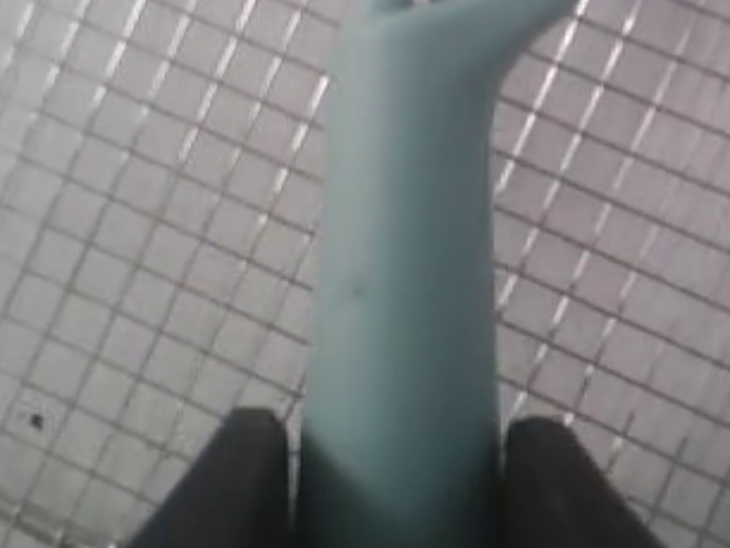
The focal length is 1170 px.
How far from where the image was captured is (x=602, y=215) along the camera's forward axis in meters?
0.260

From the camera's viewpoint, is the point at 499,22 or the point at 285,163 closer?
the point at 499,22

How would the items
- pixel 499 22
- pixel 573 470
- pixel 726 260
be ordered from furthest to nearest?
pixel 726 260 → pixel 499 22 → pixel 573 470

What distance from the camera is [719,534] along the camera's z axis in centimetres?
25.8

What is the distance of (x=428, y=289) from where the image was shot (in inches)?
4.54

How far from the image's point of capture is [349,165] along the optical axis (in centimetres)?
12.1

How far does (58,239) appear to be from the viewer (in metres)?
0.267

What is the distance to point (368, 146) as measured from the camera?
12.1cm

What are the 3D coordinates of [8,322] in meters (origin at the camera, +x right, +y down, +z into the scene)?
(-0.080, 0.011, 0.267)

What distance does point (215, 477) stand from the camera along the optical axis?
10.2 centimetres

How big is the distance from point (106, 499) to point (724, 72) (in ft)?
0.542

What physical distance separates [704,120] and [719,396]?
0.061 metres

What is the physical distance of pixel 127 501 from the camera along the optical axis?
10.46 inches

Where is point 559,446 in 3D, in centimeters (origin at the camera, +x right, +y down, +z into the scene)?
(1.8, 1.6, 10.9)

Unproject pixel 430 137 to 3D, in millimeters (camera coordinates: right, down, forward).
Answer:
(7, -14, 121)

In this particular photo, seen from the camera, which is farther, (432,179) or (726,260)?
(726,260)

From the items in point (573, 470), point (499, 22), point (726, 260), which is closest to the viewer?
point (573, 470)

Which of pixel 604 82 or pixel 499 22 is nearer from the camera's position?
pixel 499 22

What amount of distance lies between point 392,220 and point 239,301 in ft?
0.497

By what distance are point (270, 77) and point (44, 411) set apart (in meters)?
0.090

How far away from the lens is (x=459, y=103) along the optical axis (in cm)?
12.3

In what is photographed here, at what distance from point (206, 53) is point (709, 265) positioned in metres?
0.122
